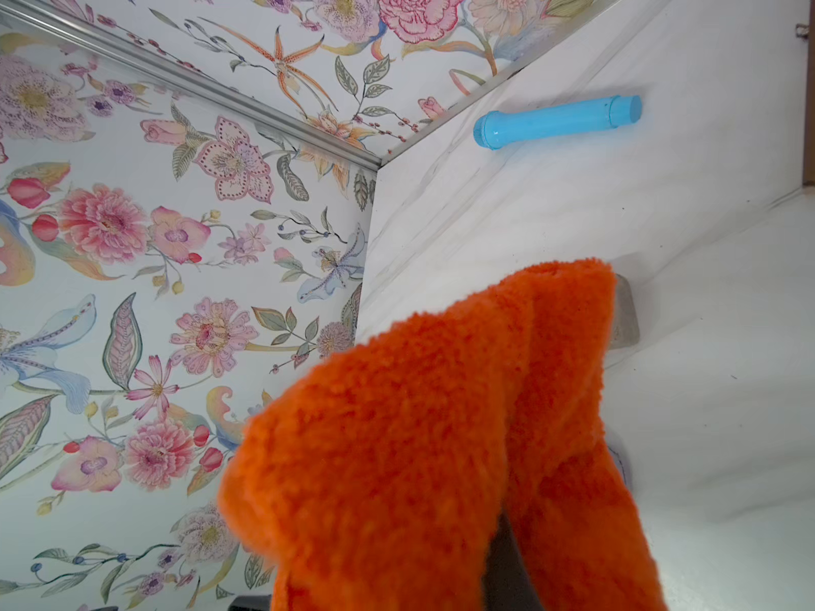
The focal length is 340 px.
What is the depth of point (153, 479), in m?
0.651
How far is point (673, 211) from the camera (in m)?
0.318
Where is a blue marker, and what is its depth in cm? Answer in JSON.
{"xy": [592, 115], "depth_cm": 37.0}
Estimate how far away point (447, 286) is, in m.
0.568
